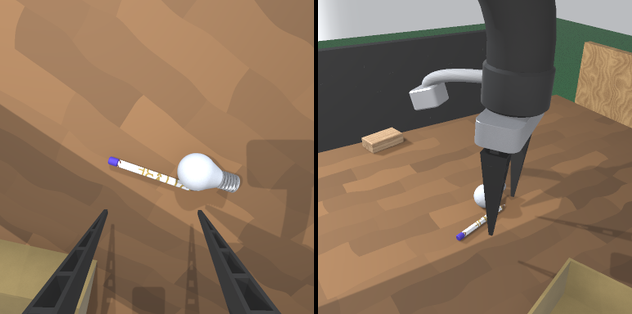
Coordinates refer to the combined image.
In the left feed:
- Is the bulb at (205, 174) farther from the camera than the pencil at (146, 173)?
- Nope.
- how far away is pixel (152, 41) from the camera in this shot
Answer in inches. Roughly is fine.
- Roughly 5 in.
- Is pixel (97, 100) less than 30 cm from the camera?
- Yep.
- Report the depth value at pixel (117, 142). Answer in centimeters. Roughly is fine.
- Roughly 16 cm.
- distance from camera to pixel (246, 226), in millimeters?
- Roughly 188 mm.
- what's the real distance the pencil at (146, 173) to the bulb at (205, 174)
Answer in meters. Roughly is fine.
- Roughly 0.06 m.
